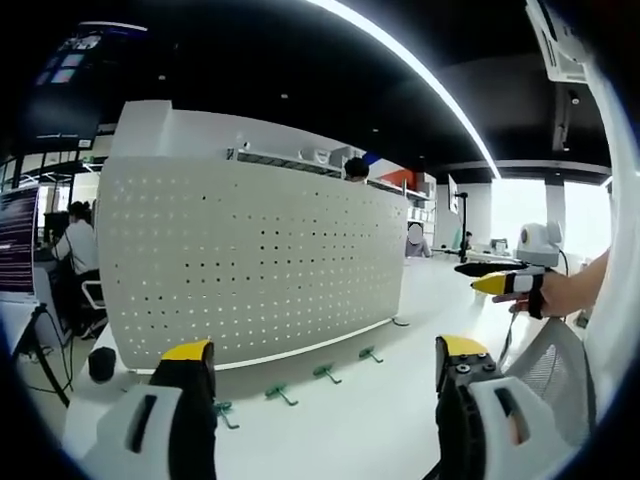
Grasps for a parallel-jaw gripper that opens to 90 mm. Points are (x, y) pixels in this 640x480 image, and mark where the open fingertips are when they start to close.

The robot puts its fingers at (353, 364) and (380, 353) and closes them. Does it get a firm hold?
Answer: No

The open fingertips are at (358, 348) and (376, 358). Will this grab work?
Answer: Yes

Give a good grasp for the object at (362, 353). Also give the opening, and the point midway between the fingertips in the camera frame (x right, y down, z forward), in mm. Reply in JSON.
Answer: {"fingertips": [[352, 358], [379, 348]], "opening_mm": 77, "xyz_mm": [95, 239, 414]}

